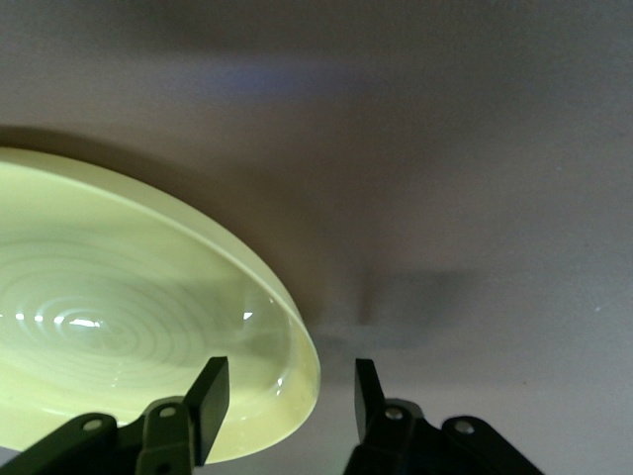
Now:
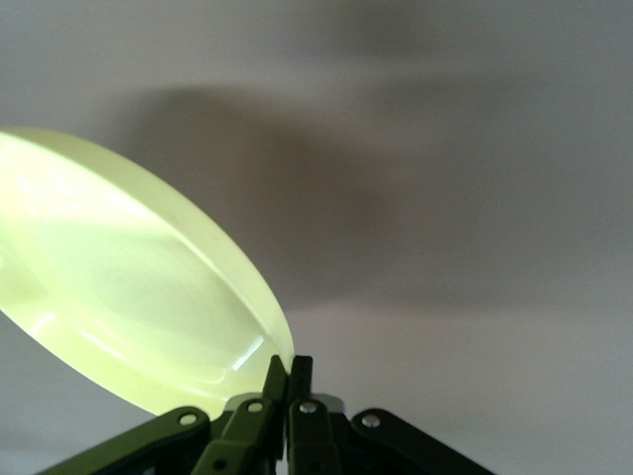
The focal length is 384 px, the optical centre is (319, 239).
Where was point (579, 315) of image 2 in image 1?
[437, 369]
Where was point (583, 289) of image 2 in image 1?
[436, 335]
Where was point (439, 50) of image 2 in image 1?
out of view
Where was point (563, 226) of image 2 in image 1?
[376, 234]
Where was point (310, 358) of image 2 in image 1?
on the gripper
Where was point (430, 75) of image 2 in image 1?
out of view
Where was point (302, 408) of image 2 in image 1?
on the gripper
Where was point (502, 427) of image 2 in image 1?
out of view
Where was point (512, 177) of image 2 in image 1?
[237, 134]
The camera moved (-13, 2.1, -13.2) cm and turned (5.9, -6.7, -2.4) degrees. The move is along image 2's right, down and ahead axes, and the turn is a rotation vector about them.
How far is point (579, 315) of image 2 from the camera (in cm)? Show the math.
Same point in image 1: (437, 369)
Lens distortion: small
Corrected for the turn = (437, 369) rotated by (-5.9, 6.7, 2.4) degrees = (488, 428)
Disparity in y = 428 - 315 = 113 px
Pixels from centre = 428 - 239 = 189 px
Depth = (focal length × move down - pixels from centre × move ahead) / disparity = (384 × 2.1 - 189 × (-13.2)) / 113 = (806.4 - (-2494.8)) / 113 = 3301.2 / 113 = 29.2 cm
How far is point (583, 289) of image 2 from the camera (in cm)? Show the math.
Same point in image 1: (436, 335)
Lens distortion: small
Corrected for the turn = (436, 335) rotated by (-5.9, 6.7, 2.4) degrees = (487, 390)
Disparity in y = 390 - 289 = 101 px
Pixels from centre = 390 - 239 = 151 px
Depth = (focal length × move down - pixels from centre × move ahead) / disparity = (384 × 2.1 - 151 × (-13.2)) / 101 = (806.4 - (-1993.2)) / 101 = 2799.6 / 101 = 27.7 cm
